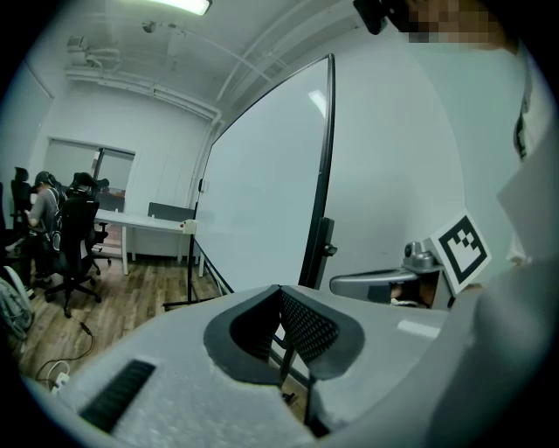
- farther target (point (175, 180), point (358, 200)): Point (175, 180)
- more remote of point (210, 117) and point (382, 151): Point (210, 117)
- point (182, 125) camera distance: 1.85 meters
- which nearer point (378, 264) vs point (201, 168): Point (378, 264)
